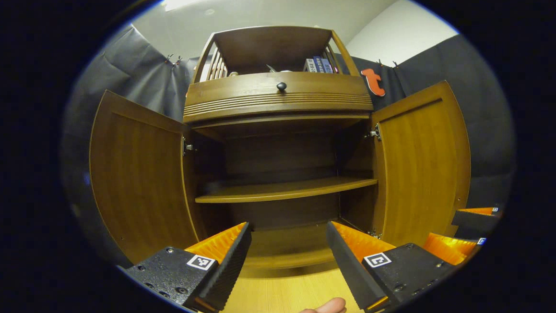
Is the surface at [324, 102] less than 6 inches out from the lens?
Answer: no
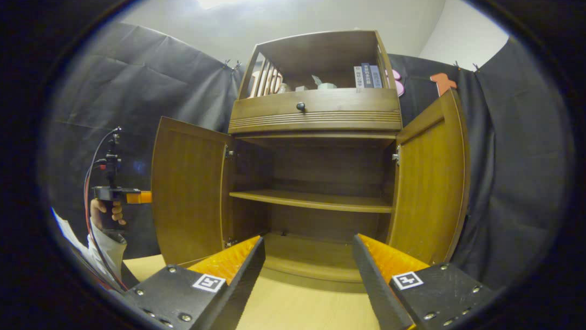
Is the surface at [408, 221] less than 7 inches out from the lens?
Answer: no
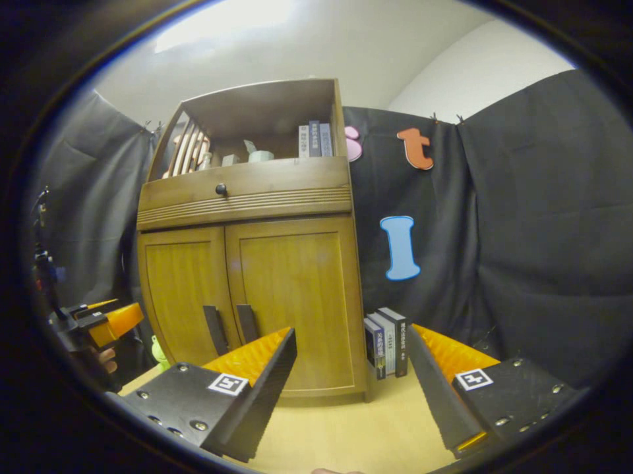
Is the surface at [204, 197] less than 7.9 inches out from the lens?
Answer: no
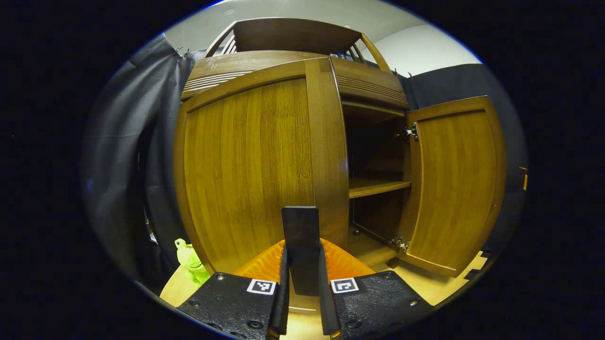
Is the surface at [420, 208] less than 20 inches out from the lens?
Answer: yes
